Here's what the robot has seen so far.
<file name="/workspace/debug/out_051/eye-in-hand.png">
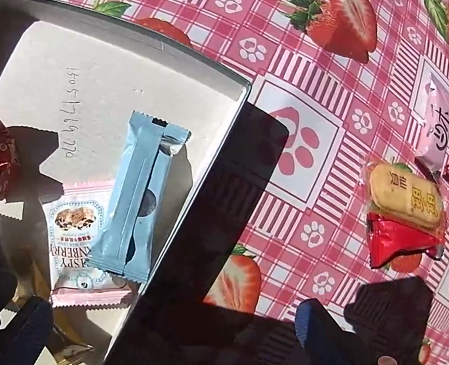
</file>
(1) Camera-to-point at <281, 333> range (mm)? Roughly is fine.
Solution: ~205mm
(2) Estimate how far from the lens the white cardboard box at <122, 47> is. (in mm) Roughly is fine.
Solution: ~176mm
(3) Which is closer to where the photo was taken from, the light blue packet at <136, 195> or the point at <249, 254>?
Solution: the light blue packet at <136, 195>
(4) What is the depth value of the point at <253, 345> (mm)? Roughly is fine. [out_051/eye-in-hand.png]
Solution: ~202mm
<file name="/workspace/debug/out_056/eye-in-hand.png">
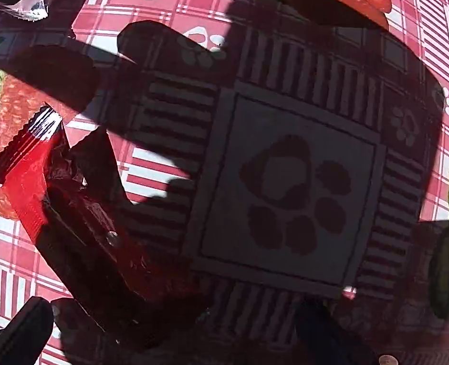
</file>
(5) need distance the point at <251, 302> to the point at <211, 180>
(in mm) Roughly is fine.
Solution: ~63mm
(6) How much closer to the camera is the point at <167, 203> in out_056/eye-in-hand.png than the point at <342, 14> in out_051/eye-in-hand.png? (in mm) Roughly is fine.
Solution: 67mm
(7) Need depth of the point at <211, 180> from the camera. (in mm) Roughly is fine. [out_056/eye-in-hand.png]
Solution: ~135mm
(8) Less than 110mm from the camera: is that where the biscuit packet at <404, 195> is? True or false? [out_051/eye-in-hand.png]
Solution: false
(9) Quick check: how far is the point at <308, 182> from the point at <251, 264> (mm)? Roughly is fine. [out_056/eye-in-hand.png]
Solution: ~48mm
